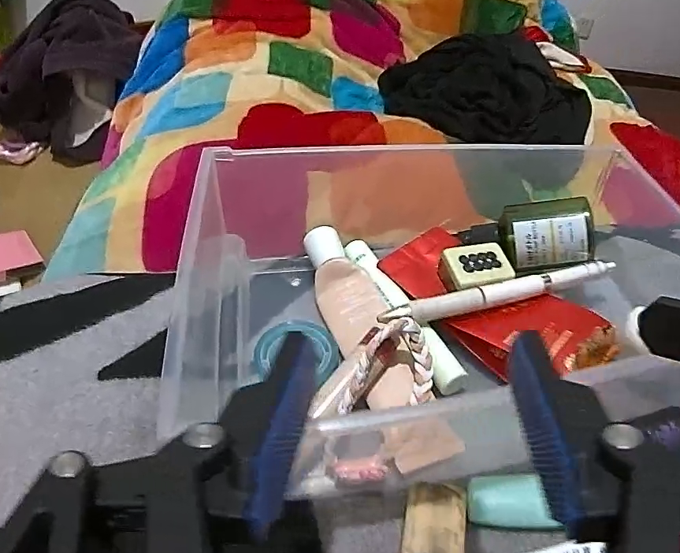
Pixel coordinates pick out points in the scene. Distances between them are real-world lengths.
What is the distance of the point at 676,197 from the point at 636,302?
1.331 ft

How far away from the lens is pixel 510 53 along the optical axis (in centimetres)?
69.9

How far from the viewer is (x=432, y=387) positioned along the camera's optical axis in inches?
8.63

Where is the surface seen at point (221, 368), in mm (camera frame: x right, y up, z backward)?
(-57, -44, -224)

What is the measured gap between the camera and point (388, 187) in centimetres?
26.6

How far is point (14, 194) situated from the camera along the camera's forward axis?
27.82 inches

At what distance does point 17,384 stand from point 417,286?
22.7cm

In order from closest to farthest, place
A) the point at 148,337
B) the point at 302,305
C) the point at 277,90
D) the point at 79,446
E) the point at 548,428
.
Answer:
1. the point at 548,428
2. the point at 79,446
3. the point at 148,337
4. the point at 302,305
5. the point at 277,90

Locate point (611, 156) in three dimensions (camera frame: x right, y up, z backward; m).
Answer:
(0.173, 0.075, -0.268)

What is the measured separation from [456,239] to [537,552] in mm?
180

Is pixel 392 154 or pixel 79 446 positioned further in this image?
pixel 392 154

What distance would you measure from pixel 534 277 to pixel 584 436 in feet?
0.578

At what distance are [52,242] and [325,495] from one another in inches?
24.95

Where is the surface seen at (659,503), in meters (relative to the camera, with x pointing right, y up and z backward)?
(0.045, -0.036, -0.055)

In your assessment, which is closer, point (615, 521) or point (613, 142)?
point (615, 521)

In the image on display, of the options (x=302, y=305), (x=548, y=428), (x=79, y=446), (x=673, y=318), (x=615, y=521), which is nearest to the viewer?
(x=615, y=521)

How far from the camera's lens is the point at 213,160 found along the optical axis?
23.6 centimetres

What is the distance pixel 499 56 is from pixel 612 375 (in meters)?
0.662

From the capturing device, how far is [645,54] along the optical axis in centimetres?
175.4

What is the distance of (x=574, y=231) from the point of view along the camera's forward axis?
246 mm

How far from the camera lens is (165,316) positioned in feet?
0.821

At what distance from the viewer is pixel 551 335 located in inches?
8.46

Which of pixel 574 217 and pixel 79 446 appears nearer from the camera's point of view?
pixel 79 446
